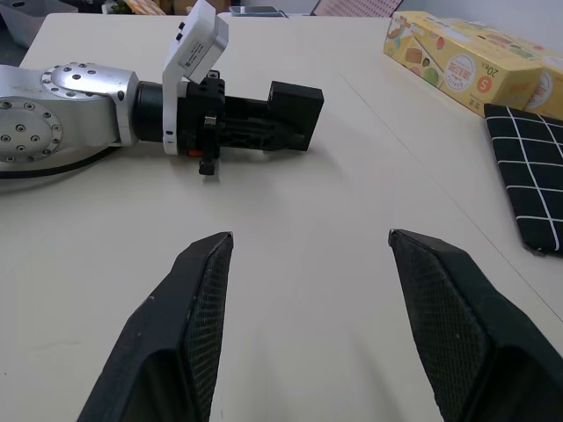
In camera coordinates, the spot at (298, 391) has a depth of 17.5 cm.
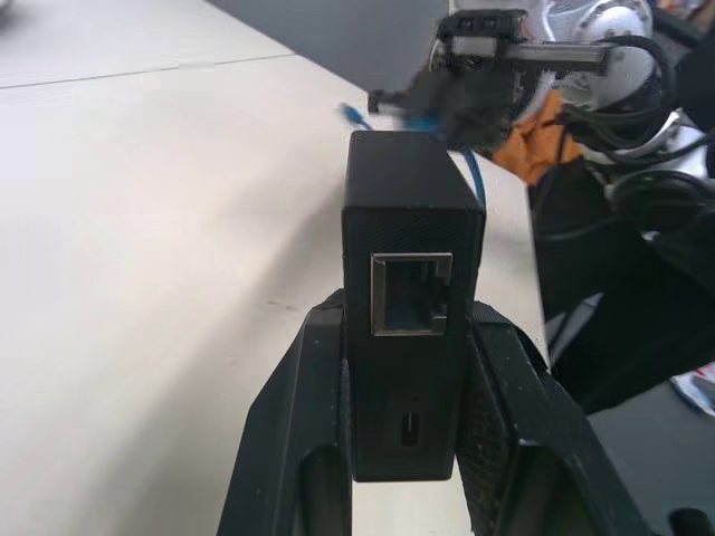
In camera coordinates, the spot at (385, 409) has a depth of 7.6 cm.
